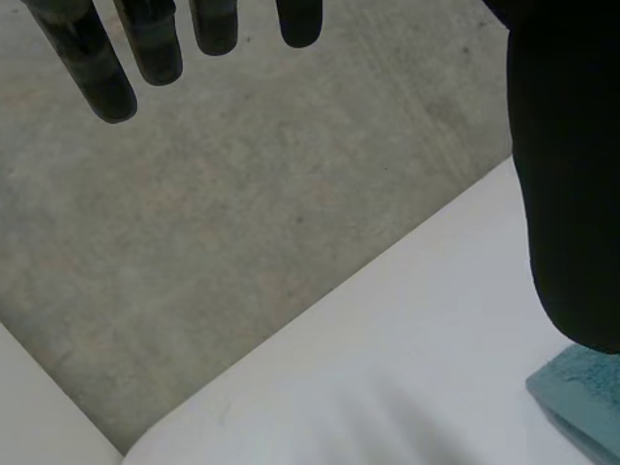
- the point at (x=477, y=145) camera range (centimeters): 69
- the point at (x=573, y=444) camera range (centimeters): 25
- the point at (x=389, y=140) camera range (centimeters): 66
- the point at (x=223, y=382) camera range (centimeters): 62
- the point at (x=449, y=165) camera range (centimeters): 68
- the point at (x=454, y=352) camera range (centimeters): 38
